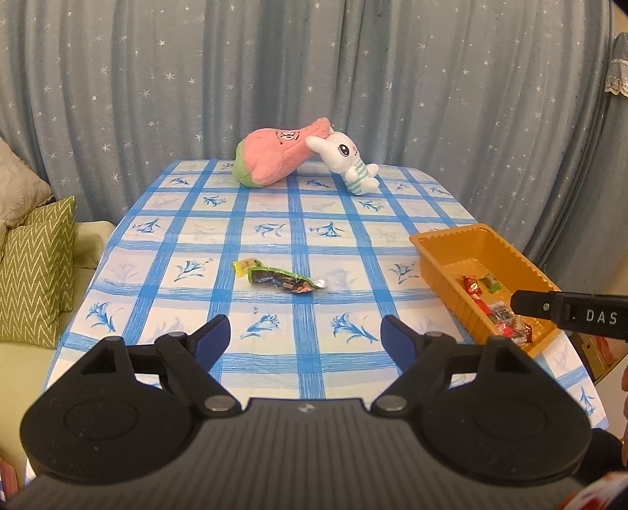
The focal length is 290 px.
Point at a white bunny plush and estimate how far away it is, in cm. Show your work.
Pixel: (338, 153)
Edges: (326, 138), (375, 190)
Apparent span = sqrt((375 - 326)**2 + (190 - 138)**2) = 71 px
Real span ~ 16.3 cm
Distance = focal length * real span / apparent span = 290 * 16.3 / 71 = 66.6 cm
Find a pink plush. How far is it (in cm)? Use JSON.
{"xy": [269, 154], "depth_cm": 61.5}
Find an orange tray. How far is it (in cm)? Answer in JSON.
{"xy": [450, 254], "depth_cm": 49.3}
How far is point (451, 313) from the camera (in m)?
0.407
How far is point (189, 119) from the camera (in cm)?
77.9
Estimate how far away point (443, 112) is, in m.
0.848
